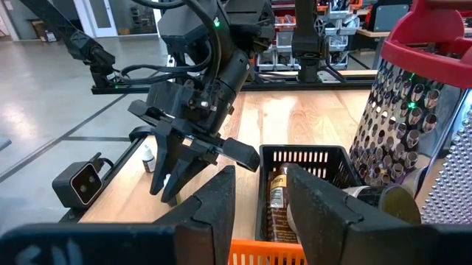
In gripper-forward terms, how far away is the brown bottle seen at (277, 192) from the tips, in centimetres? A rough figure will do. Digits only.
14
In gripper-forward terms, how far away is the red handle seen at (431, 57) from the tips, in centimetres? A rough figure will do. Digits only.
8
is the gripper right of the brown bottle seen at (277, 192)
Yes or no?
No.
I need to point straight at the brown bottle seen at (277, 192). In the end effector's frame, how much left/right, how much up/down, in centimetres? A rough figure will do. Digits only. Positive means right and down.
[4, 11]
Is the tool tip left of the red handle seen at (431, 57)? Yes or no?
Yes.
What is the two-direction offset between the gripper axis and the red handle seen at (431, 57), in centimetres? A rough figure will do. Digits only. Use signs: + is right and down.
[13, -5]
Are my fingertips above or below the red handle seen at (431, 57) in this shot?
Below.
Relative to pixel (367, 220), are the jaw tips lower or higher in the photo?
Higher.
